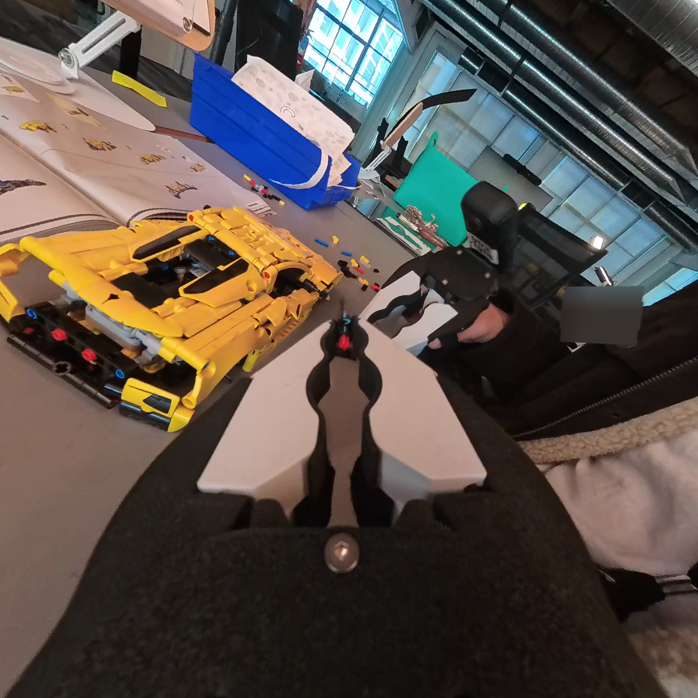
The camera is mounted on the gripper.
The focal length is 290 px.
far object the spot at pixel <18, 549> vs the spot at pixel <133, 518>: The spot at pixel <18, 549>
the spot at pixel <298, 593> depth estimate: 4.5 centimeters
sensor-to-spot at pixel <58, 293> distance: 18.0 centimeters
